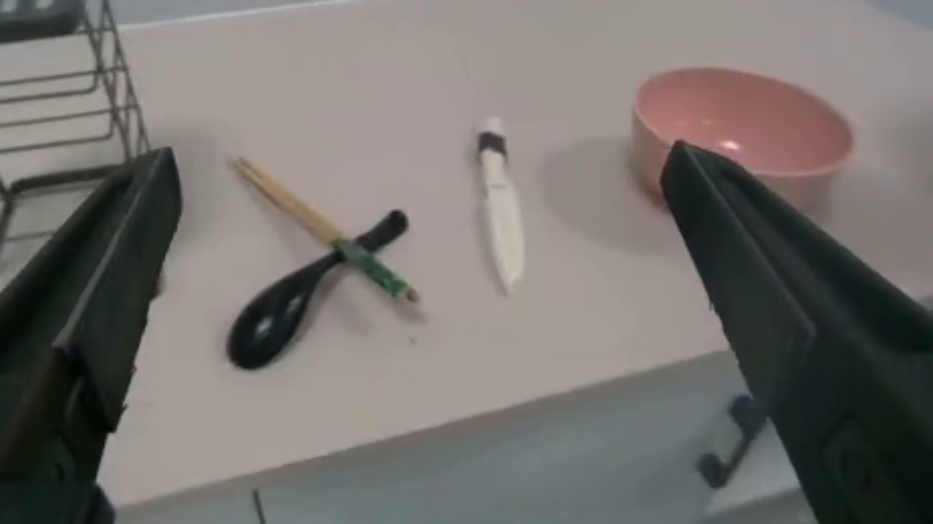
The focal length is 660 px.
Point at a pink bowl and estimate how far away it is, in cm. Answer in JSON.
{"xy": [734, 111], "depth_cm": 53.5}
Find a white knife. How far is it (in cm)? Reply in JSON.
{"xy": [492, 152], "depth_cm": 54.4}
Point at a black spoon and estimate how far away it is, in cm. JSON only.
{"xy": [269, 321], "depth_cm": 38.1}
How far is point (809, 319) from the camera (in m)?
0.086
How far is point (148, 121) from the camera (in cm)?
60.2
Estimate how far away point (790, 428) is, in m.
0.089
